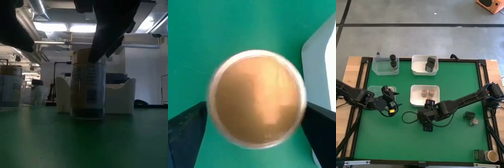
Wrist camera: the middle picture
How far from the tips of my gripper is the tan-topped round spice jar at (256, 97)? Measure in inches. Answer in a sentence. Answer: Measured from the fingertips, the tan-topped round spice jar at (256, 97) is 1.0 in away.
